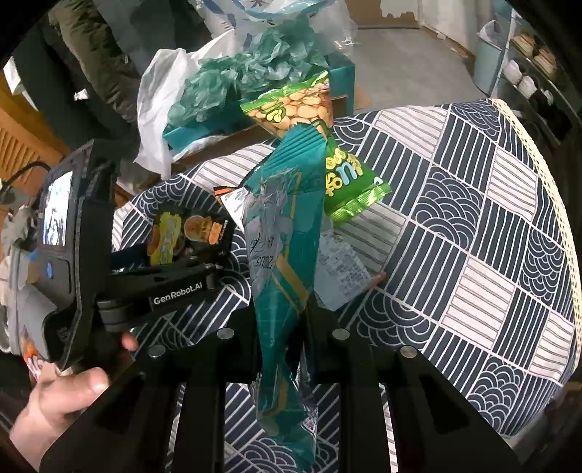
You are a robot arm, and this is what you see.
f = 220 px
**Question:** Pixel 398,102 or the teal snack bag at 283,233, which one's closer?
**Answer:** teal snack bag at 283,233

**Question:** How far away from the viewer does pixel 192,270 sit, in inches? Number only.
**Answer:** 6

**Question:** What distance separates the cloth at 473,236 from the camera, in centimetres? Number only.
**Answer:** 16

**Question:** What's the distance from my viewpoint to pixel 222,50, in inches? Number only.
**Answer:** 13

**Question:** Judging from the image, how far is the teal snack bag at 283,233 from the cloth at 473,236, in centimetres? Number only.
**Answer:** 20

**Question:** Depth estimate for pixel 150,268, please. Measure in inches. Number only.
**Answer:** 5

